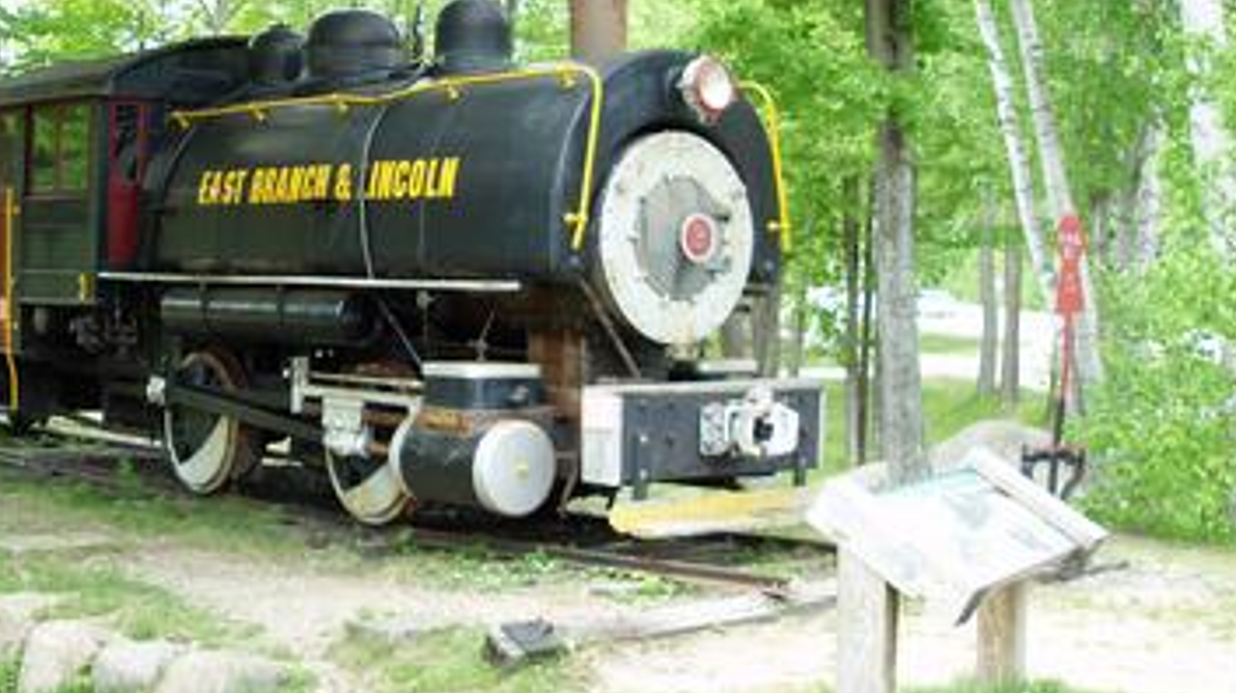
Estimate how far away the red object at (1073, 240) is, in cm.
1235.2
